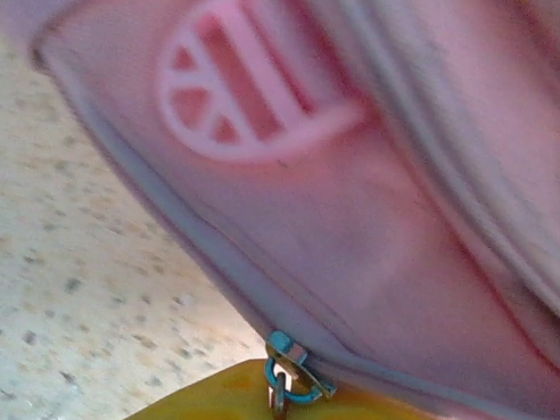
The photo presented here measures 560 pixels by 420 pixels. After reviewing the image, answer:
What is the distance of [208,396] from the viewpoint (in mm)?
73

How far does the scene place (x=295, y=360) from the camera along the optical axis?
82 mm

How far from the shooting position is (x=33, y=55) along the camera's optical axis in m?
0.12

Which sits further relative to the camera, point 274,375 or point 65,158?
point 65,158

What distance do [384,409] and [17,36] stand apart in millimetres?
123

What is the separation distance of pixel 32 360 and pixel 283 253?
78 millimetres

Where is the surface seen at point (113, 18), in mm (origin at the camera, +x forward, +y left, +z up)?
(115, 43, 50)

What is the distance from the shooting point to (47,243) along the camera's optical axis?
0.12 meters

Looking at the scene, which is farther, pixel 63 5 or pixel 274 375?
pixel 63 5

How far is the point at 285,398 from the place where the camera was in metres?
0.07

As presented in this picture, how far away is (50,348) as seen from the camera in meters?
0.12

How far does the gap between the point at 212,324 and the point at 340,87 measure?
76 millimetres

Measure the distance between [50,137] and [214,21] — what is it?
0.176 feet

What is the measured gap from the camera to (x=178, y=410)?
6.9 centimetres

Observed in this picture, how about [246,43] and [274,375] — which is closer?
[274,375]

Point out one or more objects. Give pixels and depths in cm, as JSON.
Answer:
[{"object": "round striped logo", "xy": [252, 79], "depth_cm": 11.6}]

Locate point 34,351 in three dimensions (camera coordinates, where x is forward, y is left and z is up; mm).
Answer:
(121, 69, -40)

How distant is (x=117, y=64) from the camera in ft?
0.38
